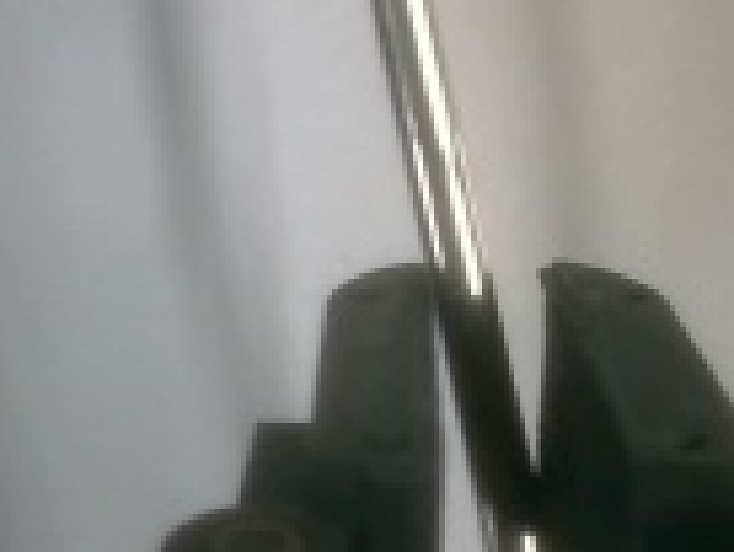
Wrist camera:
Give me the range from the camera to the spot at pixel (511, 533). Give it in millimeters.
96 mm.
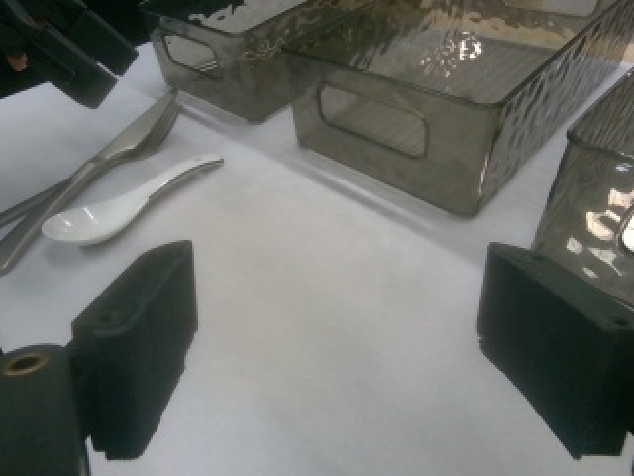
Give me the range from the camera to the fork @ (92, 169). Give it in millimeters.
326 mm.
